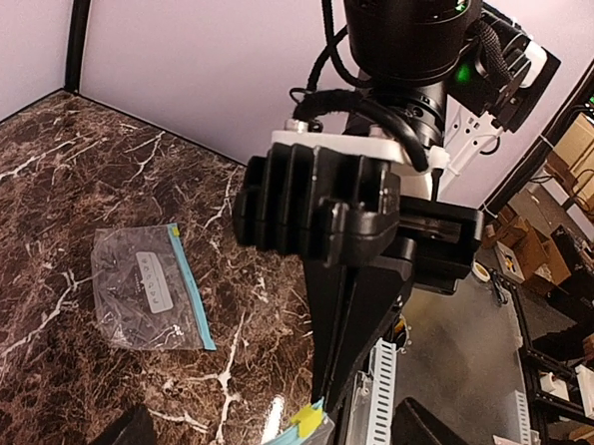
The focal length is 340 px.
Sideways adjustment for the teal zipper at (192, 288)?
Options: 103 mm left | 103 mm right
103 mm left

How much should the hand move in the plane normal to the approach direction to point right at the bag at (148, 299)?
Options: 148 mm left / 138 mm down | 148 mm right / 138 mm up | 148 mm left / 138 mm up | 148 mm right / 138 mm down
148 mm left / 138 mm down

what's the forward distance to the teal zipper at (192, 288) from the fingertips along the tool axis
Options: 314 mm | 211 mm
314 mm

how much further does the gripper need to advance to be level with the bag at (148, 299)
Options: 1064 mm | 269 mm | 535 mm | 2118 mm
269 mm

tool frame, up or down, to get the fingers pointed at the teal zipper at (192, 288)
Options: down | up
down

